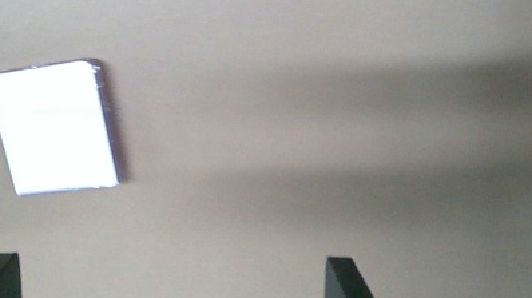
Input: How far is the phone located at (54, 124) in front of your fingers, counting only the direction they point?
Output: 7.5 inches
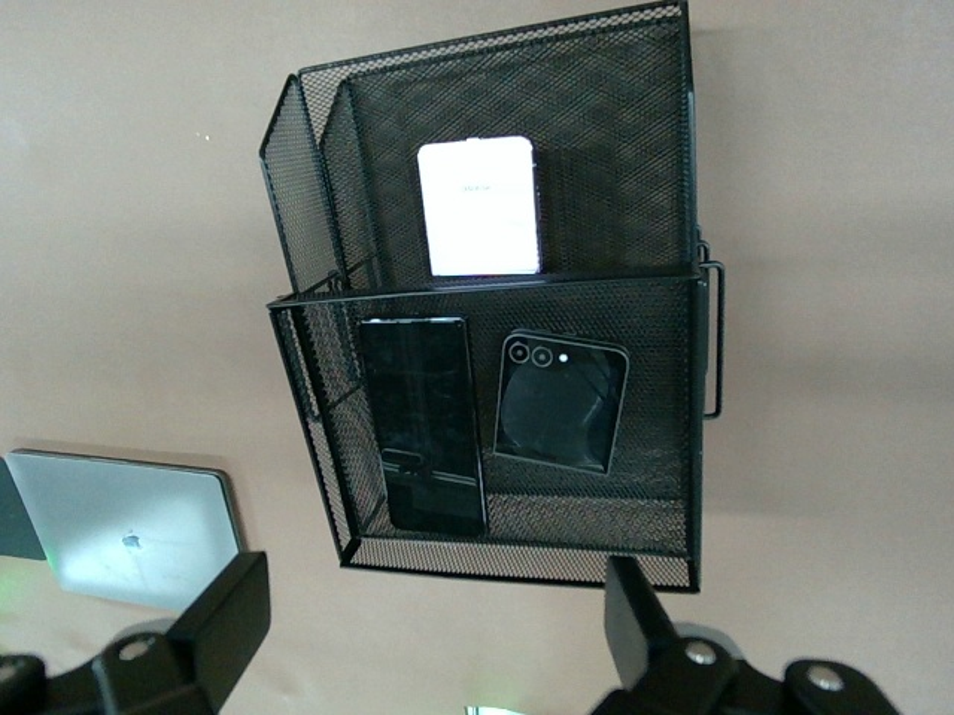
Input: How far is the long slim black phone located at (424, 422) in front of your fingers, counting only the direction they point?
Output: 8.0 inches
